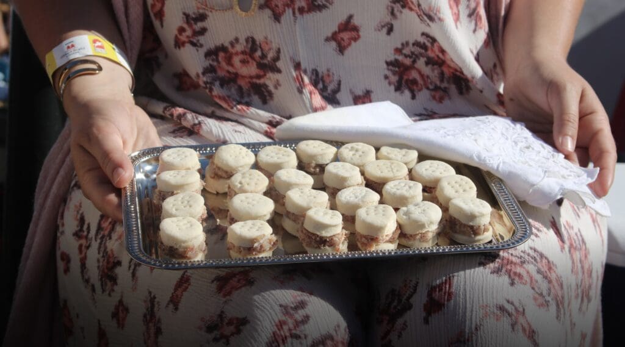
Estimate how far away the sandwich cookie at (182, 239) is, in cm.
76.4
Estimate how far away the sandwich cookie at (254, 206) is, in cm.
82.9
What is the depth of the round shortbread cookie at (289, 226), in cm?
83.5
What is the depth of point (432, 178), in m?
0.915
